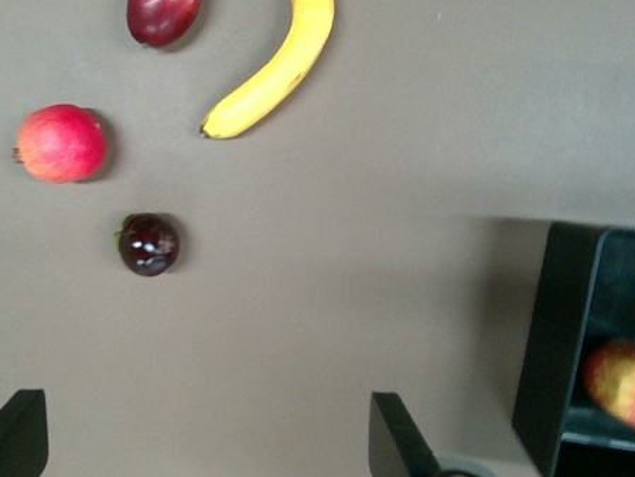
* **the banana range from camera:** 504mm
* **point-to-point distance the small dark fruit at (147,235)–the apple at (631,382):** 451mm
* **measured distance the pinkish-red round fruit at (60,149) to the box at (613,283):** 544mm
